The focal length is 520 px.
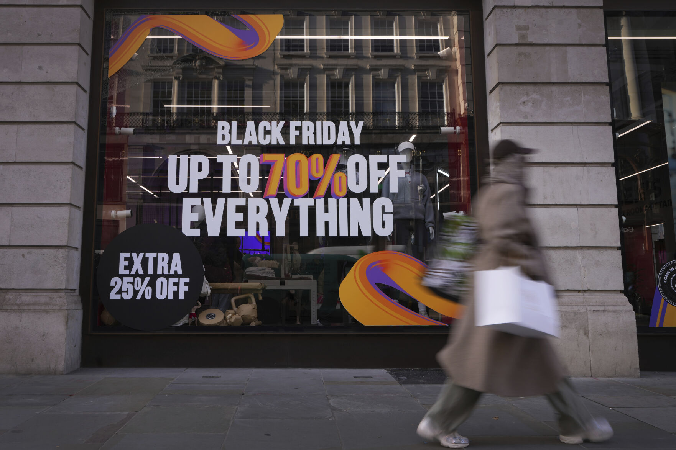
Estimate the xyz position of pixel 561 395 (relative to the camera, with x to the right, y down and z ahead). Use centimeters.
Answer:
(159, 121, 370)

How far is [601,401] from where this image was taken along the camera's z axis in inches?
209

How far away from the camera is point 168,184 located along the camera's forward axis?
25.1 ft

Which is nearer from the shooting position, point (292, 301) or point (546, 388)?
point (546, 388)

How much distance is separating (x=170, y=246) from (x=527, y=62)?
566 cm

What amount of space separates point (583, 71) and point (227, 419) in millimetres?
6420

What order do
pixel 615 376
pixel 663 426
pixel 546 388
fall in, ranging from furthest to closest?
pixel 615 376, pixel 663 426, pixel 546 388

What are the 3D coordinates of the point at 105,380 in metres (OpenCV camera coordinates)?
(-2.80, 1.87, 6.29)

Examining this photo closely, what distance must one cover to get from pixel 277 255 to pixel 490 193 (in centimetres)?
433

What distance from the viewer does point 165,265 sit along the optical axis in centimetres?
738

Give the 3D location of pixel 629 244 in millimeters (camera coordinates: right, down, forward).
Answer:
(4189, 286, 7496)

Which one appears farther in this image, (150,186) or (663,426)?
(150,186)

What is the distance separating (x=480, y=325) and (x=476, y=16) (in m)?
5.94

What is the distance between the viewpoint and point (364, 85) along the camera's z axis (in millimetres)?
7906

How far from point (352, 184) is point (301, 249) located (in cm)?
121

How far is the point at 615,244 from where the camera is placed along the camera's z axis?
22.9 feet

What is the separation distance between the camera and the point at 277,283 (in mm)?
7488

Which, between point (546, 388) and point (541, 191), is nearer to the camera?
point (546, 388)

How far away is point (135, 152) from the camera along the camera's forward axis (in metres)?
7.74

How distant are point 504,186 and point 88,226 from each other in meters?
6.01

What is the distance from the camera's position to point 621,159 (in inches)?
301

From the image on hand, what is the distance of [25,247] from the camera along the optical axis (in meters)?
6.91

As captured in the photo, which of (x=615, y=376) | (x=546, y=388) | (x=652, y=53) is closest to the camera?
(x=546, y=388)
